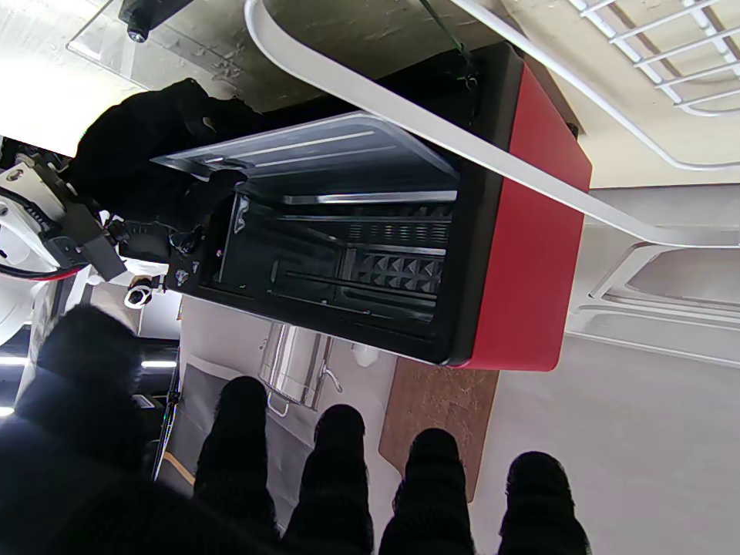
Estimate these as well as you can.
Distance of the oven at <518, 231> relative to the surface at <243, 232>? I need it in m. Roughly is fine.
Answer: 0.25
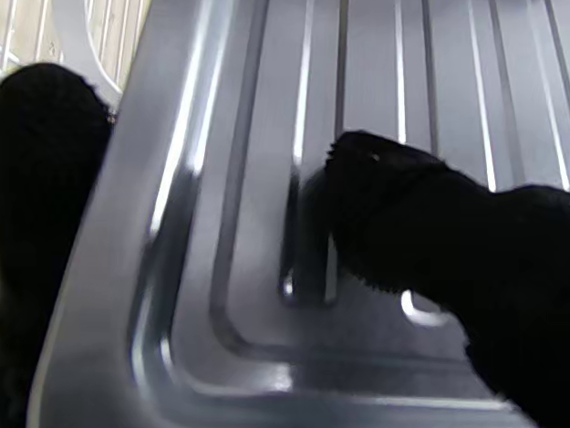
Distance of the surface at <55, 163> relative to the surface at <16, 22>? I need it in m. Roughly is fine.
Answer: 0.25
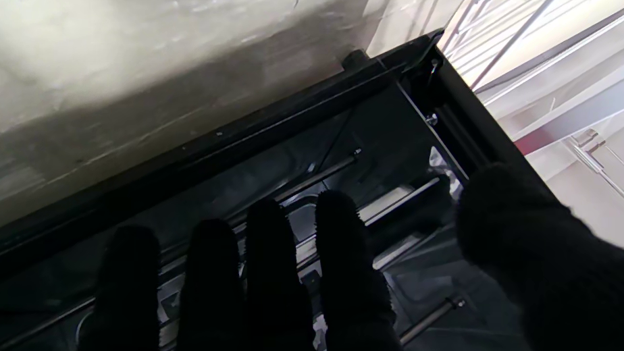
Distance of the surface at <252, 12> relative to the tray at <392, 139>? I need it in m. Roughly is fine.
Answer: 0.08
